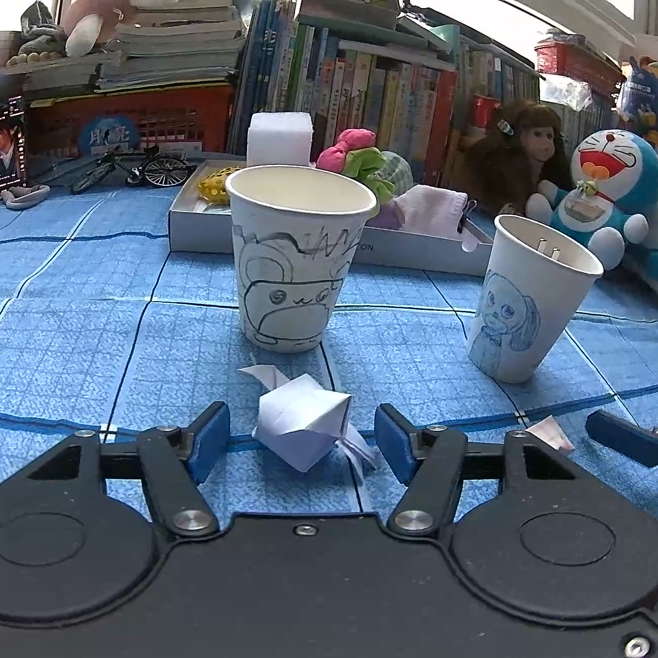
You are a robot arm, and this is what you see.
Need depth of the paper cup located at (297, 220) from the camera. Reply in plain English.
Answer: It's roughly 159 millimeters from the lens.
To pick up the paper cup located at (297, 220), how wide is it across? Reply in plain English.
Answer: Maybe 62 millimeters.
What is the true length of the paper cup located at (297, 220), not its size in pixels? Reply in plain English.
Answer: Approximately 105 millimeters.
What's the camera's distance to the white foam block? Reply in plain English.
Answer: Roughly 322 millimeters from the viewpoint.
